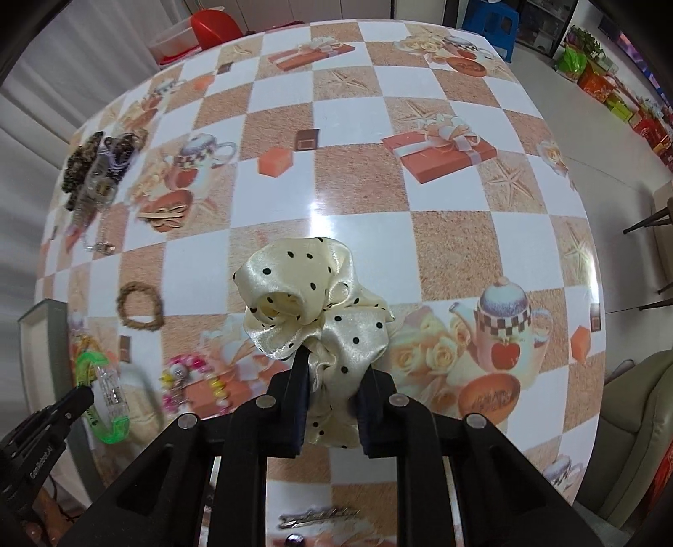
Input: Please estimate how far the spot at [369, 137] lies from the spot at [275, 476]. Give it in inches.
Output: 10.8 inches
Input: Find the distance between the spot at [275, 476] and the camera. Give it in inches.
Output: 6.0 inches
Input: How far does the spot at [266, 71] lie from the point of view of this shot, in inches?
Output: 8.6 inches
